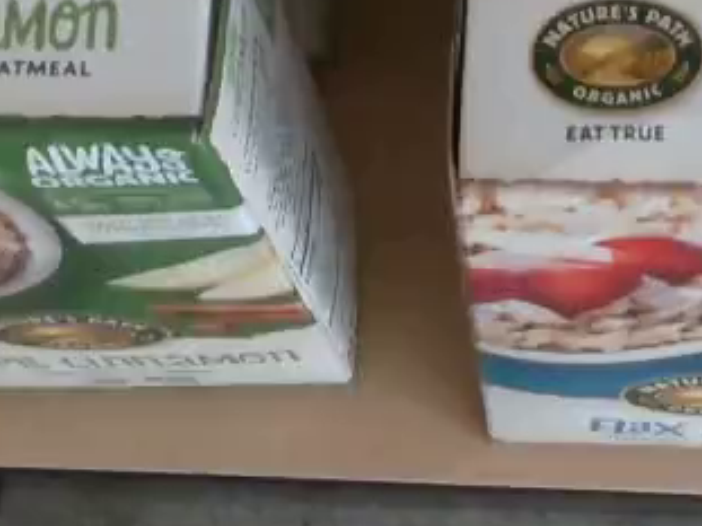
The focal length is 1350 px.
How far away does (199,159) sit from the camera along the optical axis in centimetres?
24.8

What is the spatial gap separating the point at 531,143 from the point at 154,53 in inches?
2.69

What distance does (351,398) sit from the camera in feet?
1.415

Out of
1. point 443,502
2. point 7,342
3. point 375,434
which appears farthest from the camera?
point 443,502

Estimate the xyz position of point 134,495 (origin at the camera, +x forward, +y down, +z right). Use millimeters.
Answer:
(514, 87, -81)

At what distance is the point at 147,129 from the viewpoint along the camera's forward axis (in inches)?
9.56

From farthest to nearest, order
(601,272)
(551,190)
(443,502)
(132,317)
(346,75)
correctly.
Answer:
(443,502), (346,75), (132,317), (601,272), (551,190)

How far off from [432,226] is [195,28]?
204 mm

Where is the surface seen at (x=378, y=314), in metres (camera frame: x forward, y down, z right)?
(0.437, 0.017, 0.009)

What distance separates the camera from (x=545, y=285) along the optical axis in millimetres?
271

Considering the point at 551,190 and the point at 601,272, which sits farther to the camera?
the point at 601,272

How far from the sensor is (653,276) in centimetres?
26.6

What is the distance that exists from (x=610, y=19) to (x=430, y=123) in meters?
0.218

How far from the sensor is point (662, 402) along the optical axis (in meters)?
0.343

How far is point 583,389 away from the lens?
1.104 ft

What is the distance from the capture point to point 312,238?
33.8 centimetres

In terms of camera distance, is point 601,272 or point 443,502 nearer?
point 601,272

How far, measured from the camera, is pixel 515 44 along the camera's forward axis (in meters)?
0.237

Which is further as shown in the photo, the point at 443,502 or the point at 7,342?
the point at 443,502

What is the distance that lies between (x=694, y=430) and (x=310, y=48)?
0.583ft

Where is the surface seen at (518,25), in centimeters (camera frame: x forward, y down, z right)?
(23.8, -4.1, 2.9)

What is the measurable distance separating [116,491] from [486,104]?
32.3 cm

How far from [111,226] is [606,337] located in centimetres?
10.9
